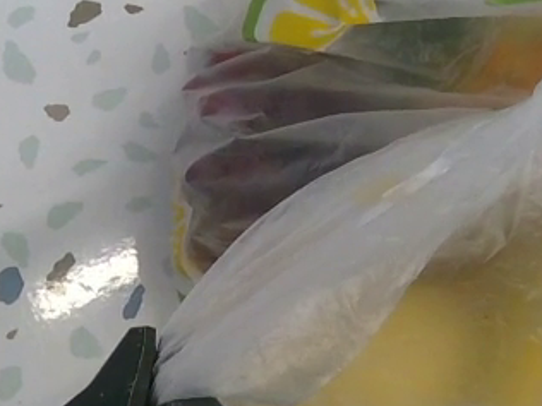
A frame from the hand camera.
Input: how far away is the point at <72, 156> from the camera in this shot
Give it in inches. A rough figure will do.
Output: 12 inches
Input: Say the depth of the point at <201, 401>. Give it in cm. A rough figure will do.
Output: 10 centimetres
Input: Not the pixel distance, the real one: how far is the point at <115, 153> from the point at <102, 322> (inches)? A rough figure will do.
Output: 3 inches
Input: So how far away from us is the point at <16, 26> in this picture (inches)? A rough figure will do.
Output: 12 inches
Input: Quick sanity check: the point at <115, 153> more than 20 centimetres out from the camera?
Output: Yes
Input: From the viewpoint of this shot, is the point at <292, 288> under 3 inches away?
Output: No
